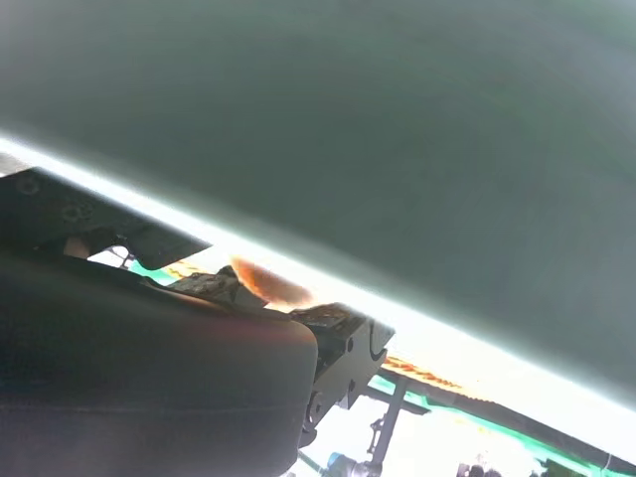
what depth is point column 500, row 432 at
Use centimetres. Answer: About 80.9cm.
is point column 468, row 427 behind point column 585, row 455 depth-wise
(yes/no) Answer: Yes.
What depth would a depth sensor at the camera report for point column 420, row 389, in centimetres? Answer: About 80.3cm.
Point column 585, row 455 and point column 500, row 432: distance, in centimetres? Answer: About 15.7cm.
